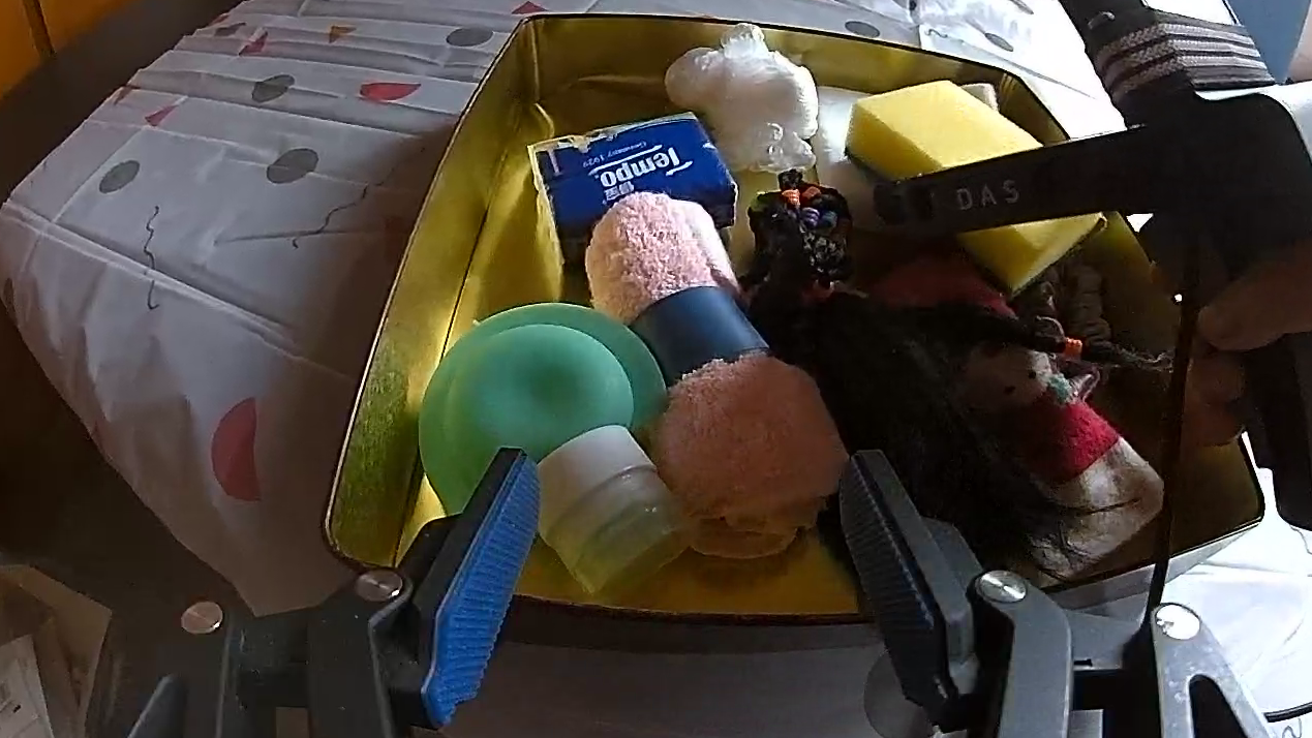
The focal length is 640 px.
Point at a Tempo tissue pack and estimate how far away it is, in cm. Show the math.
Location: (636, 179)
Endpoints: (550, 206), (722, 161)
Size in pixels = √((722 - 550)² + (206 - 161)²) = 178 px
True size ≈ 6.9 cm
Depth = focal length × true size / size in pixels = 640 × 6.9 / 178 = 24.8 cm
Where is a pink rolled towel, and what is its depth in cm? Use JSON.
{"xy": [693, 313], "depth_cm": 18.9}
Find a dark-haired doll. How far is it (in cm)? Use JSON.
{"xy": [972, 387], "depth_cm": 18.9}
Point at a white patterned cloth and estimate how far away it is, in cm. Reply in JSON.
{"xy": [217, 189], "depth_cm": 25.5}
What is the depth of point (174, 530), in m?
0.159
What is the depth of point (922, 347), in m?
0.187
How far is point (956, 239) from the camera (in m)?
0.218
